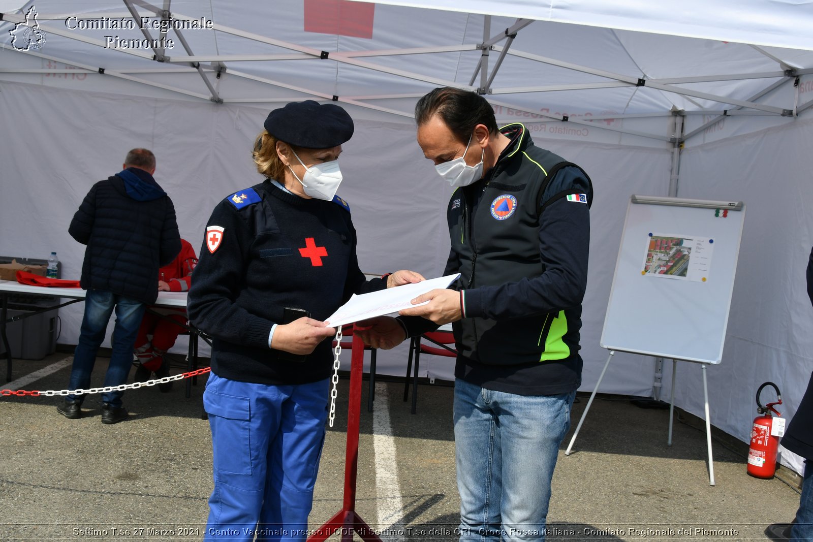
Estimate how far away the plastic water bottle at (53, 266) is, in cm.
586.7
